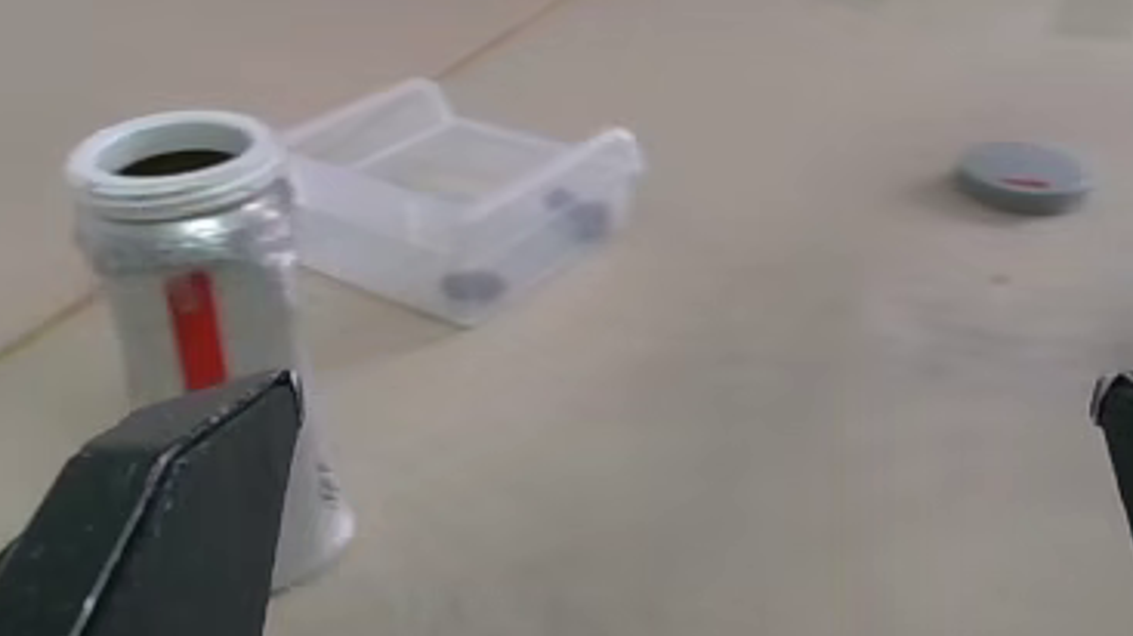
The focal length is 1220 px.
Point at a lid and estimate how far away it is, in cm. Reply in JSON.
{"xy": [165, 168], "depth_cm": 26.8}
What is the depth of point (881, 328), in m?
0.385
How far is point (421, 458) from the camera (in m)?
0.332
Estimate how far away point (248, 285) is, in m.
0.265
